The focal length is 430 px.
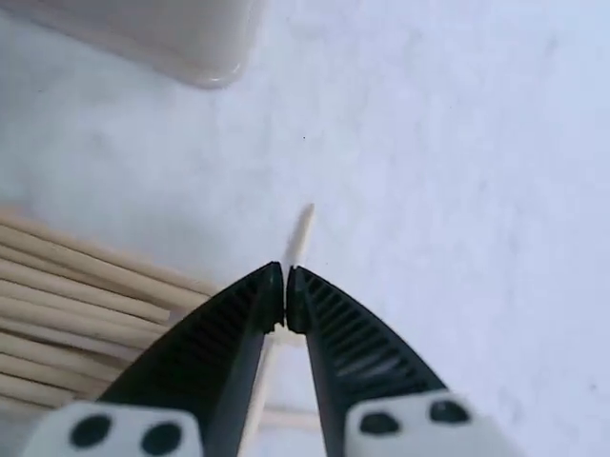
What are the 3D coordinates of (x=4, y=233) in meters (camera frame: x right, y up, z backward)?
(-0.109, -0.002, -0.151)

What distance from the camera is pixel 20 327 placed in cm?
14.5

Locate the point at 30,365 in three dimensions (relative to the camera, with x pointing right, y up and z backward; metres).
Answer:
(-0.096, -0.046, -0.144)

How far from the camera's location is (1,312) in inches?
5.65

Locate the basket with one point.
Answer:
[163,39]

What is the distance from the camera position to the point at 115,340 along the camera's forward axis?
0.152 m

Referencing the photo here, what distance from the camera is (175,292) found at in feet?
0.531

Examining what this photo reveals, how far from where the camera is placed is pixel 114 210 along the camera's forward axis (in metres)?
0.169

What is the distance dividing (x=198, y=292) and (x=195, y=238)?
23mm

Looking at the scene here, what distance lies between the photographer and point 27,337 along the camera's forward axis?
0.148m

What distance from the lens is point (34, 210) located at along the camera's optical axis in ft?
0.523

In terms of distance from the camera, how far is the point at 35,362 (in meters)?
0.147
